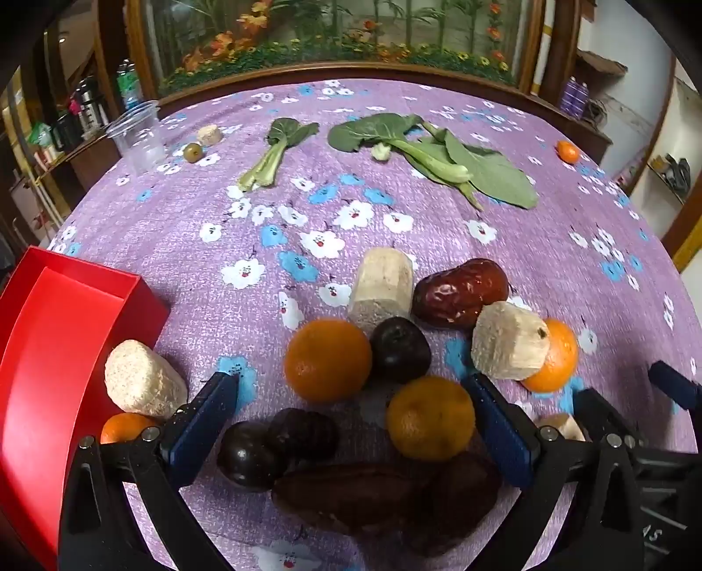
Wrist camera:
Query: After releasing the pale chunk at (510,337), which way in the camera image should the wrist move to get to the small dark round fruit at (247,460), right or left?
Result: left
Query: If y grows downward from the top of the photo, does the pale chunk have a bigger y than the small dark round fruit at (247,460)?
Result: no
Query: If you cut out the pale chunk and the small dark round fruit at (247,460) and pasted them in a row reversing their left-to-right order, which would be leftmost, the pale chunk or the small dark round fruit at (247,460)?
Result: the pale chunk
